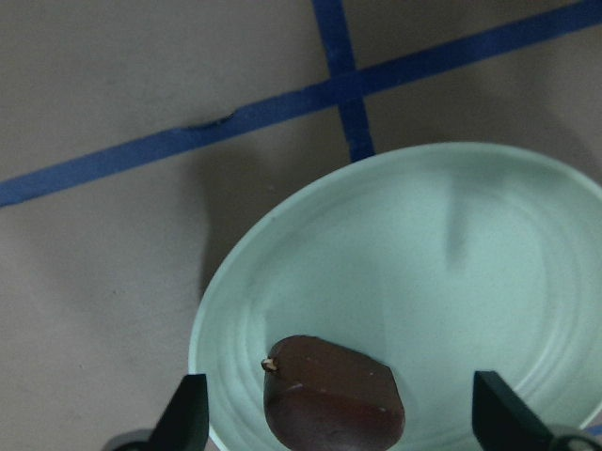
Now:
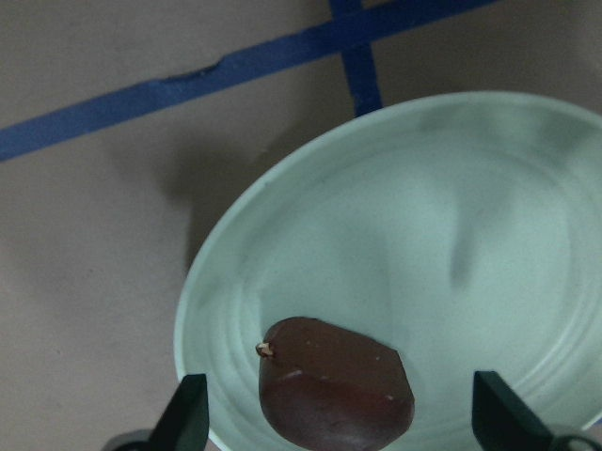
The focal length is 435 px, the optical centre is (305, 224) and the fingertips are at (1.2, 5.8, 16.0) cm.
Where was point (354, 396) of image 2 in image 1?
[350, 408]
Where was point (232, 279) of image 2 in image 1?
[241, 301]
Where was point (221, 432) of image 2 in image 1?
[227, 441]
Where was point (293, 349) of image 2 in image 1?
[294, 365]
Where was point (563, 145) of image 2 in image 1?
[535, 185]
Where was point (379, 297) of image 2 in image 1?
[373, 317]
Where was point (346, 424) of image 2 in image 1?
[343, 433]
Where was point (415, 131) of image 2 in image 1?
[403, 172]
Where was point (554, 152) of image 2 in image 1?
[526, 191]
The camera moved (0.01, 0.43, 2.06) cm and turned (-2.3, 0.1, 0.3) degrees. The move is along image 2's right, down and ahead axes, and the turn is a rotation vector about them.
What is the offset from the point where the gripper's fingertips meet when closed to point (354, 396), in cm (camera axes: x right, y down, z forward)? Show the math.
In image 1: (350, 408)
Lens distortion: small
Corrected for the turn = (350, 408) rotated by (2.3, -0.1, -0.3) degrees = (349, 387)
Shift in y = 387 - 396 = -9 px, too small to triangulate
Depth ≈ 15.9 cm
Right of the camera = (x - centre x) * depth / focal length = (354 - 305) * 15.9 / 435 = 1.8 cm
Down from the camera = (y - centre y) * depth / focal length = (396 - 224) * 15.9 / 435 = 6.3 cm
From the fingertips = (right, down, depth) - fingertips = (1.8, 6.3, 15.9) - (1.2, 5.8, 16.0) = (0.6, 0.5, -0.1) cm
Between the fingers? yes
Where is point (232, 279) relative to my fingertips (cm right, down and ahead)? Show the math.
In image 1: (241, 301)
Lens distortion: small
Corrected for the turn = (241, 301) rotated by (2.3, -0.1, -0.3) degrees = (241, 283)
Shift in x = 241 - 232 = 9 px, too small to triangulate
Depth ≈ 16.8 cm
Right of the camera = (x - centre x) * depth / focal length = (232 - 305) * 16.8 / 435 = -2.8 cm
Down from the camera = (y - centre y) * depth / focal length = (279 - 224) * 16.8 / 435 = 2.1 cm
From the fingertips = (right, down, depth) - fingertips = (-2.8, 2.1, 16.8) - (1.2, 5.8, 16.0) = (-4.0, -3.7, 0.8) cm
Between the fingers? no
